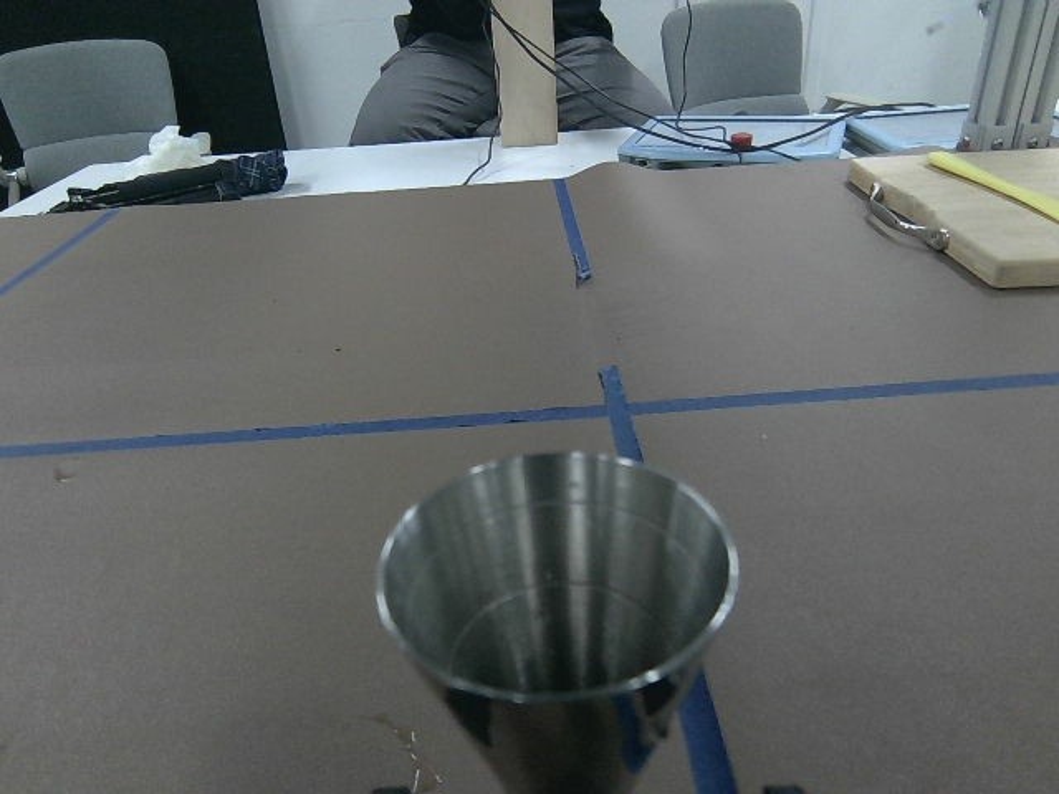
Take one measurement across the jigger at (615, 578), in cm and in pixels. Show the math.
True size ~ 4.6 cm
Opposite edges: (447, 702), (711, 508)
Size in pixels = sqrt((711 - 447)**2 + (702 - 508)**2) = 328 px
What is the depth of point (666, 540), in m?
0.12
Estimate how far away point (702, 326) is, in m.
0.43
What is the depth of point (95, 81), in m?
2.11
